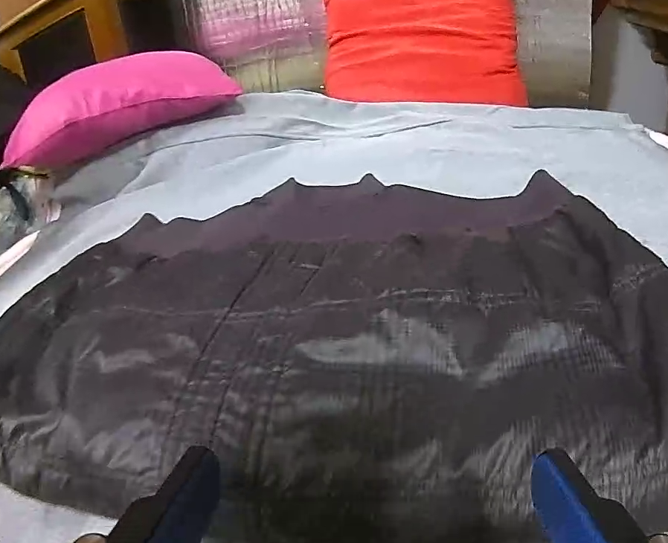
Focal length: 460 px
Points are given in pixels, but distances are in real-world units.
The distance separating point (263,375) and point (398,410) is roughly 67 mm.
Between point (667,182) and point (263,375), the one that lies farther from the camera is point (667,182).
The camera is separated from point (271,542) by 186 mm.
